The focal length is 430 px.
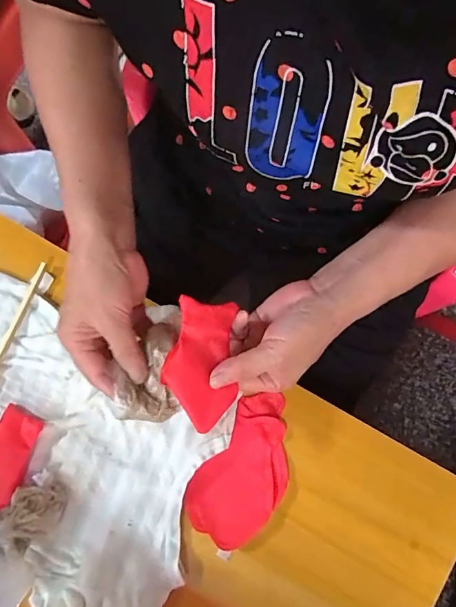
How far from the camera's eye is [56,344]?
41.9cm

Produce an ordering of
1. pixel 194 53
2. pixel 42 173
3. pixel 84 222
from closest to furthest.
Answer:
pixel 194 53 < pixel 84 222 < pixel 42 173

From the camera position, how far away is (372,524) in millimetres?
393

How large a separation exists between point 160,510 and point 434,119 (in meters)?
0.377

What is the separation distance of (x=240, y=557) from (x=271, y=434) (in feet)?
0.376

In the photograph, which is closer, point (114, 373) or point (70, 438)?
point (114, 373)

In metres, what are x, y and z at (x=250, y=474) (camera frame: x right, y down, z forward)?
(0.021, 0.159, 0.398)

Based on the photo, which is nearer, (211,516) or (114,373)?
(114,373)

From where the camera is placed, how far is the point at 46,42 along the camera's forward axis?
0.341 metres

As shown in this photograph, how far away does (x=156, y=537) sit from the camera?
1.291 feet

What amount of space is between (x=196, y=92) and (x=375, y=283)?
0.627 ft

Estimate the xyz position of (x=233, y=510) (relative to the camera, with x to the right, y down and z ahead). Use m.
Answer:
(0.005, 0.189, 0.391)

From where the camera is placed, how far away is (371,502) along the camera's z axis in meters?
0.397

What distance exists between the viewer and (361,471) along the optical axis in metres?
0.403

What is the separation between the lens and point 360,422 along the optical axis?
0.407 metres

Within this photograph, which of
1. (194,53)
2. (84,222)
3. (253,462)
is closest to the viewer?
(194,53)

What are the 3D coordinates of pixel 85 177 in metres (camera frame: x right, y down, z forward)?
(-0.112, -0.098, 0.335)

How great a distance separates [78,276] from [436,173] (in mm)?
256

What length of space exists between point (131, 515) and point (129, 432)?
0.246 ft

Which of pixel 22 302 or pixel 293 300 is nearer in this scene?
pixel 293 300

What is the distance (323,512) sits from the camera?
397mm

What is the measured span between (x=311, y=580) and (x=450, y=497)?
146mm

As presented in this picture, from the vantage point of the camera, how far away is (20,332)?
42.4cm
